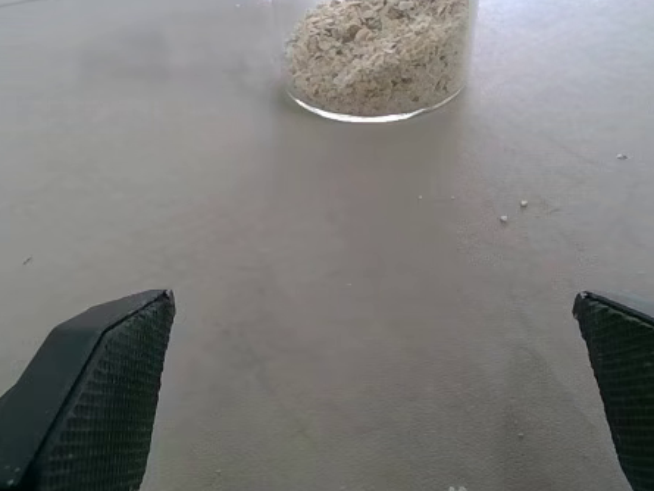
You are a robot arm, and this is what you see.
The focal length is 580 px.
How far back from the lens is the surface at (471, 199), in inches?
6.1 in

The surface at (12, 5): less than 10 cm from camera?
No

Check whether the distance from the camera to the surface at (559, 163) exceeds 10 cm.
Yes

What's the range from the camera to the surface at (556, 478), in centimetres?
10.2 cm

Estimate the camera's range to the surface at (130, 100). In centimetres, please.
19.6 cm

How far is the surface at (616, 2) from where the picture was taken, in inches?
8.5 in

